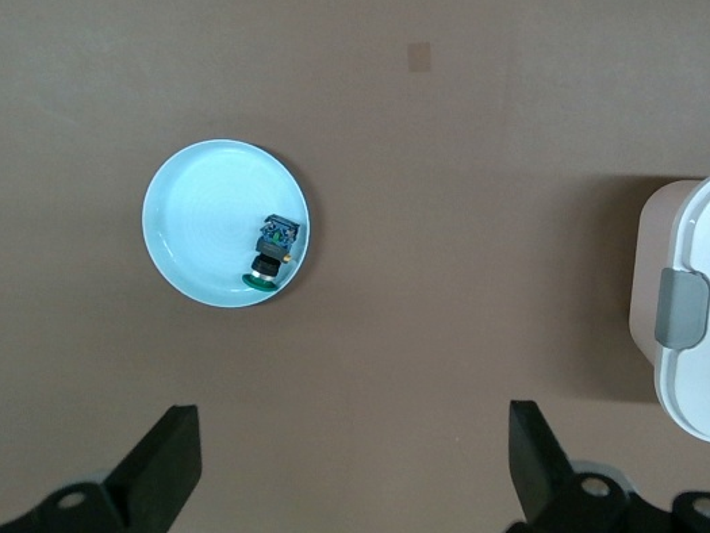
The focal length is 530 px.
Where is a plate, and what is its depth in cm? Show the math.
Pixel: (211, 198)
Edge pixels: (165, 163), (286, 283)
Size in the image = sqrt((286 - 165)^2 + (283 - 163)^2) = 170 px
Real size ≈ 18.6 cm
Depth = focal length * real size / size in the image = 530 * 18.6 / 170 = 58.0 cm
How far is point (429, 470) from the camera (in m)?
0.617
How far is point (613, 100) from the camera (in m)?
0.549
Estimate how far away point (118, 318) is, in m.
0.613
